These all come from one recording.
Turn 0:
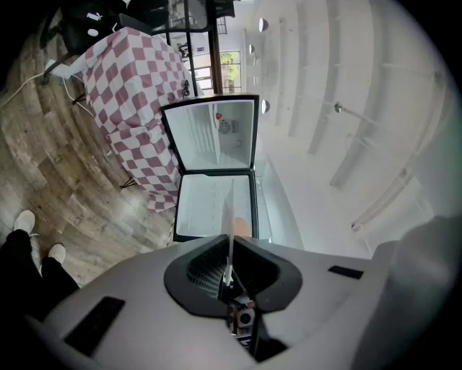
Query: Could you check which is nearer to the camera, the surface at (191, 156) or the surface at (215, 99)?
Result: the surface at (215, 99)
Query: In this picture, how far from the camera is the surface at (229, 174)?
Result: 65.1 cm from the camera.
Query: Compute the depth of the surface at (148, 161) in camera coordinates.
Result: Somewhere near 51.9 cm.
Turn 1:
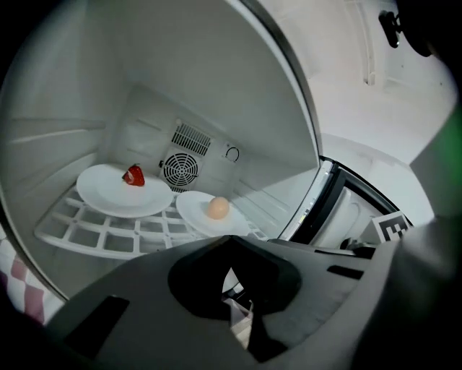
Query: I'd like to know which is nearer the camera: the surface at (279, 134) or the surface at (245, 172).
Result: The surface at (279, 134) is in front.
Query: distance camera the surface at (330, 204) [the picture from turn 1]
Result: Its depth is about 16.8 cm.
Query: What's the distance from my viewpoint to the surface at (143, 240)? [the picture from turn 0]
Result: Maybe 105.2 cm.
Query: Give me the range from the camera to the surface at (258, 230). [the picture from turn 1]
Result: Looks like 24.9 cm.
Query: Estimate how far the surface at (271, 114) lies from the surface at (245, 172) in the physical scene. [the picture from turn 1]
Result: Looks like 22.2 cm.
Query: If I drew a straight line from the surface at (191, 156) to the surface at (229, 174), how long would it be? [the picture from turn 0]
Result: ~33.6 cm
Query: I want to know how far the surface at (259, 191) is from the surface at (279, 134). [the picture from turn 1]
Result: About 16.2 cm.
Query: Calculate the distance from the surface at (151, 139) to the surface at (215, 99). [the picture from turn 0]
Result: About 35.9 cm, straight-line.
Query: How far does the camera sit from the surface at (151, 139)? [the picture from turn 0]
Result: Maybe 43.6 cm.
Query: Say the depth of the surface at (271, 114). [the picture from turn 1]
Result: It's about 11.8 cm away.
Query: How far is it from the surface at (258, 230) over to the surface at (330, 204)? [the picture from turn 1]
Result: It comes to 17.0 cm.
